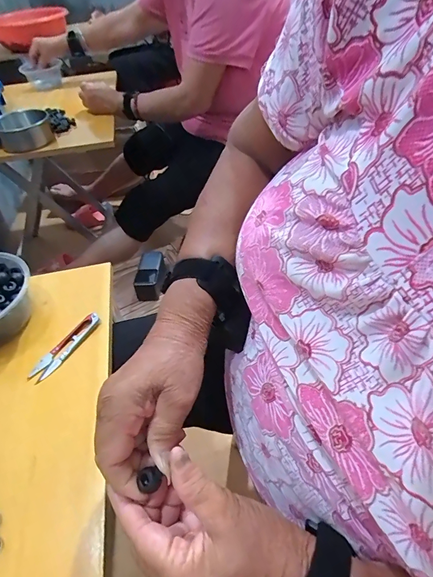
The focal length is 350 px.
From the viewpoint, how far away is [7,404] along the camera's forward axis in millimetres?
371

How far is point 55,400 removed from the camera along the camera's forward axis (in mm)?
371

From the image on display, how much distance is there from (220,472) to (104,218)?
1.098m

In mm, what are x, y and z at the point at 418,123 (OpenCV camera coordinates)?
(83, -68, 150)

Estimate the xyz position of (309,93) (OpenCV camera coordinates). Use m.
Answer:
(0.061, -0.129, 0.242)

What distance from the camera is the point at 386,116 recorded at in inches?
6.77

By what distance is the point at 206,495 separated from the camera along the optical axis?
0.232 metres

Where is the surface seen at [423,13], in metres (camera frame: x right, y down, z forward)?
(0.089, -0.117, 0.159)

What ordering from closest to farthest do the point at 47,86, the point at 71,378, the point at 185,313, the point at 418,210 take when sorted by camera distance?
the point at 418,210, the point at 185,313, the point at 71,378, the point at 47,86

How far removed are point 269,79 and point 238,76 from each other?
0.685 meters

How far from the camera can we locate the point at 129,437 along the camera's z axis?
0.243 metres

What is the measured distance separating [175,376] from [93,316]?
21.1 cm

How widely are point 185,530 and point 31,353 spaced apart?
0.269 m

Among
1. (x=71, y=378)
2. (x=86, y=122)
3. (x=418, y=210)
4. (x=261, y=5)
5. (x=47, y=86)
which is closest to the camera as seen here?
(x=418, y=210)

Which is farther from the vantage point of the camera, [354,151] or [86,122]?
[86,122]

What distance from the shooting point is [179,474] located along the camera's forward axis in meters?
0.239

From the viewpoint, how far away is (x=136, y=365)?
10.48 inches

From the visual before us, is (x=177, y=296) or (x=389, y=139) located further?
(x=177, y=296)

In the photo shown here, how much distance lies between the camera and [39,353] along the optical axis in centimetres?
41.0

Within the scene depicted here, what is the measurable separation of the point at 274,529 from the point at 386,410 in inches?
4.66

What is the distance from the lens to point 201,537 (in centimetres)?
22.4

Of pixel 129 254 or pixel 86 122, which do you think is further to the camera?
pixel 129 254

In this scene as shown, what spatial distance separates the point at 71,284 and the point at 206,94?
2.037 ft
